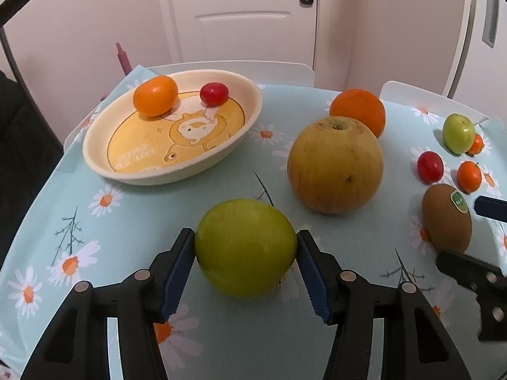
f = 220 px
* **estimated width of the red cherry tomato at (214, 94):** 3.5 centimetres.
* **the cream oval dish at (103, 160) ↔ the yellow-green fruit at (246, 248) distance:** 18.5 centimetres.
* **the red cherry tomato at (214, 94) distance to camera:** 23.8 centimetres.
